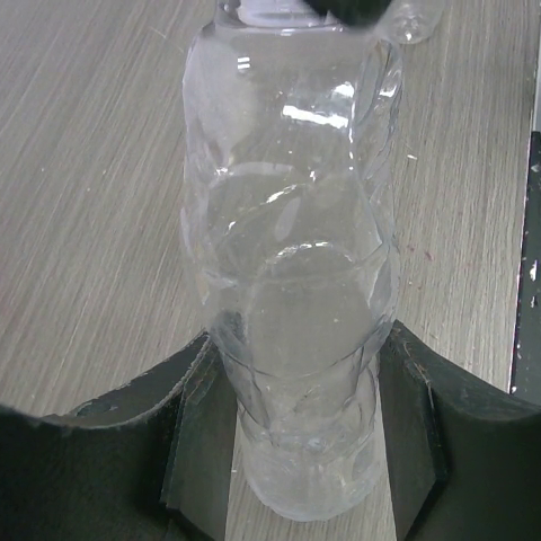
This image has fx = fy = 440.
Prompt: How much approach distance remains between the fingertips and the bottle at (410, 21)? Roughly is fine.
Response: 0.38 m

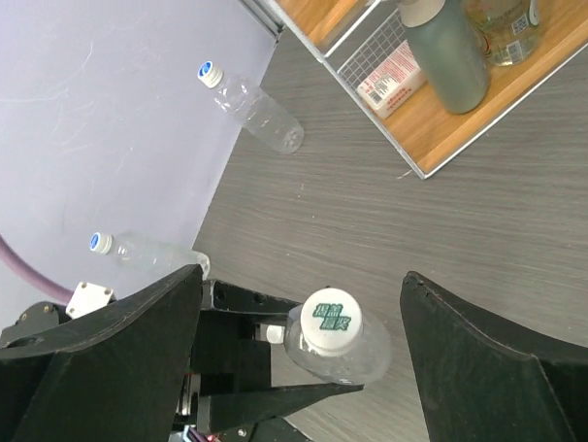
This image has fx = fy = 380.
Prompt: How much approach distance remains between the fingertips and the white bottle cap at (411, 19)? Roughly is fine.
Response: 0.34 m

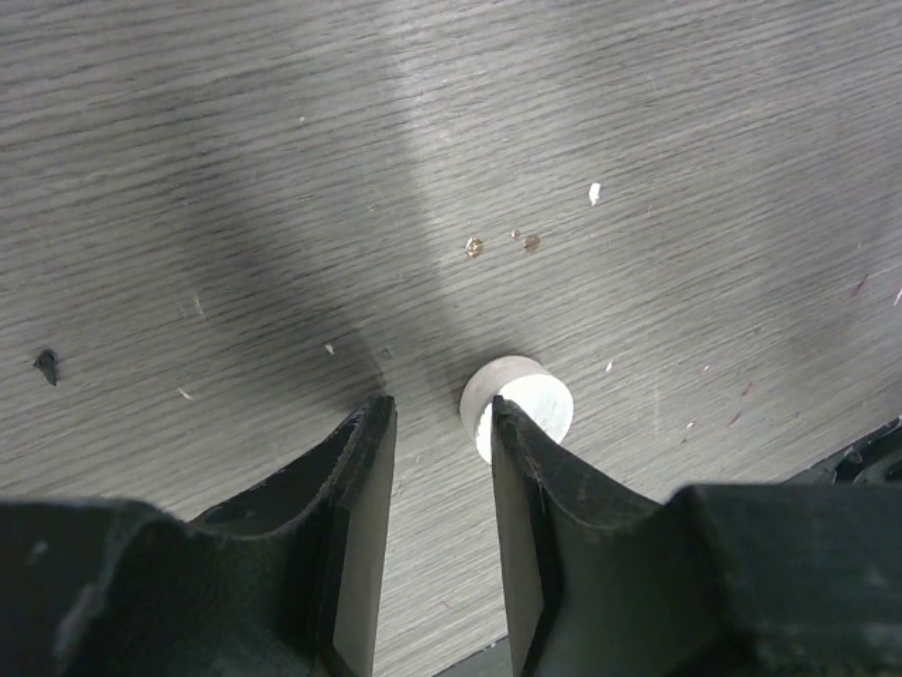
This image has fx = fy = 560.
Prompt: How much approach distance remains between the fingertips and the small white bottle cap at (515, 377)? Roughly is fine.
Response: 0.01 m

